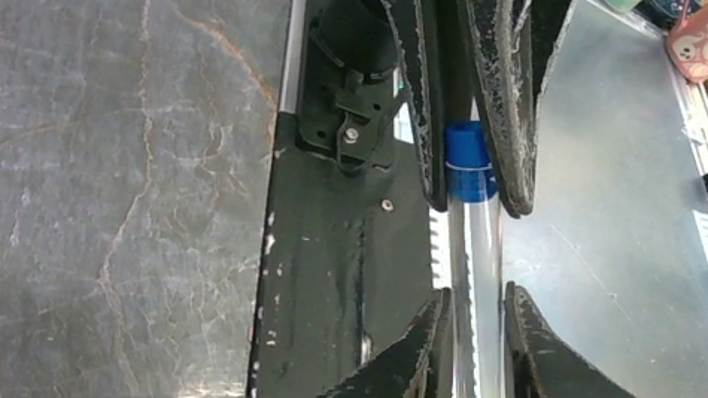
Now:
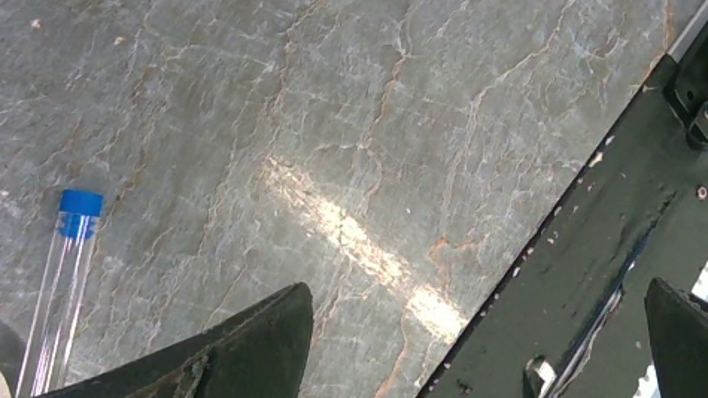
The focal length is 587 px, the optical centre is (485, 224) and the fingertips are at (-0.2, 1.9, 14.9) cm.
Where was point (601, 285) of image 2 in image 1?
[348, 342]
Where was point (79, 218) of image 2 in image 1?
out of view
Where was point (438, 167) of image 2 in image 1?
[103, 362]
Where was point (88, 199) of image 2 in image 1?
out of view
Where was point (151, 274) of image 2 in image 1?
out of view
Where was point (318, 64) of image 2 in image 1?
out of view
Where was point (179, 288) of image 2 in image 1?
out of view
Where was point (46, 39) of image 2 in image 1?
out of view
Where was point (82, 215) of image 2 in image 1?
out of view
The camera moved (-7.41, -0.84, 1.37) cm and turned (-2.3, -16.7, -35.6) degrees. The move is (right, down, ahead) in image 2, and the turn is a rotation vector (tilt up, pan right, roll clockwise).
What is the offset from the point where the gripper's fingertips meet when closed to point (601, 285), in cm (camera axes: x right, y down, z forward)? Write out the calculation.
Match in image 1: (348, 342)
Lens distortion: small
Corrected for the turn = (348, 342) rotated by (2.3, 16.7, 35.6) degrees = (477, 268)
Parallax in x = 477 - 601 = -124 px
Pixels from centre = 477 - 485 = -8 px
Depth = (focal length · move right - pixels from centre · move ahead) / parallax = (587 · (-7.41) - (-8) · 1.37) / (-124) = (-4349.67 - (-10.96)) / (-124) = -4338.71 / (-124) = 35.0 cm
Right of the camera = (x - centre x) · depth / focal length = (601 - 485) · 35.0 / 587 = 6.9 cm
Down from the camera = (y - centre y) · depth / focal length = (285 - 224) · 35.0 / 587 = 3.6 cm
From the fingertips = (right, down, depth) - fingertips = (6.9, 3.6, 35.0) - (-0.2, 1.9, 14.9) = (7.1, 1.7, 20.1) cm
Would the fingertips close on that exact spot? no
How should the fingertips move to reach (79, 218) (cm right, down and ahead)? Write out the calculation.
Match in image 1: out of view, so can't triangulate
Estimated depth ≈ 21.0 cm
Right of the camera ≈ -14.7 cm
Down from the camera ≈ -0.2 cm
From the fingertips = (right, down, depth) - fingertips = (-14.7, -0.2, 21.0) - (-0.2, 1.9, 14.9) = (-14.5, -2.1, 6.1) cm
Would the fingertips close on that exact spot? no
